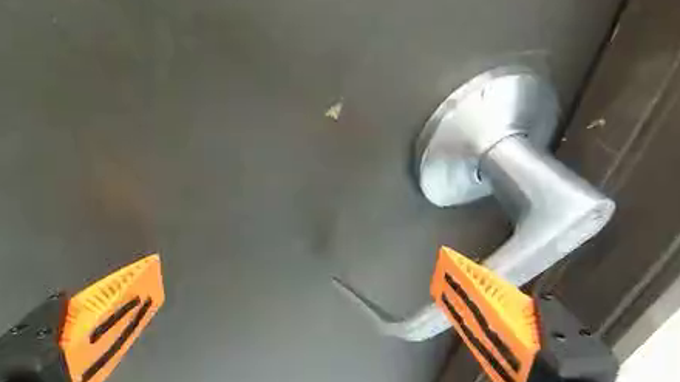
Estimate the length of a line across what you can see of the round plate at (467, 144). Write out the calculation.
Real size ≈ 8.1 cm
Edges: (419, 184), (546, 81)
Size in pixels = √((546 − 419)² + (184 − 81)²) = 164 px
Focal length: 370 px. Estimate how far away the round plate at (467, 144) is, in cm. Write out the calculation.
Depth = focal length × real size ÷ size in pixels = 370 × 8.1 ÷ 164 = 18.3 cm
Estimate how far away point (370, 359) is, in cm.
32.3
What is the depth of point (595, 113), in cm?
20.1
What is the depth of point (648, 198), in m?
0.19
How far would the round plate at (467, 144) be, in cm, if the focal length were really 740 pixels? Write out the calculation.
Depth = focal length × real size ÷ size in pixels = 740 × 8.1 ÷ 164 = 36.5 cm
